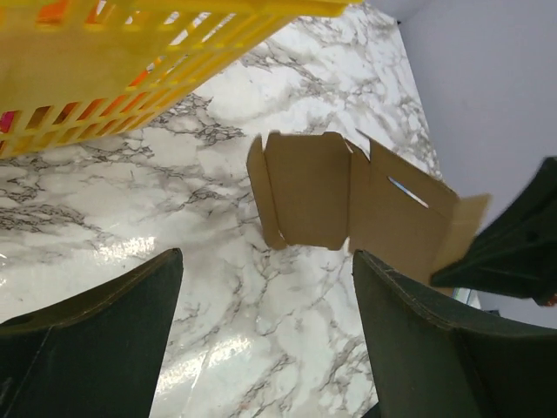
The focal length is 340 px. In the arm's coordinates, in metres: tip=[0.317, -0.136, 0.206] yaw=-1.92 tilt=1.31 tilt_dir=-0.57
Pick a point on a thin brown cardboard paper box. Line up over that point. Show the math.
Thin brown cardboard paper box: at (322, 195)
Going straight down, the gripper lands at: (129, 295)
Gap right in the image: about 0.135 m
Gap up in the image: about 0.096 m
Image right, in the arm's axes = (cos(yaw), sin(yaw)) = (cos(-1.92), sin(-1.92)) = (-0.342, -0.940)
Image up, in the arm's axes = (-sin(yaw), cos(yaw)) = (0.940, -0.342)
Move = gap right * image right + gap up * image up = 0.135 * (-0.342, -0.940) + 0.096 * (0.940, -0.342) = (0.044, -0.160) m
Goal = tip + move = (0.317, -0.136) + (0.044, -0.160) = (0.361, -0.296) m
Length of the move = sqrt(0.044^2 + (-0.160)^2) = 0.166 m
Lined up to begin with (within 0.02 m)? 0.166 >= 0.02, so no
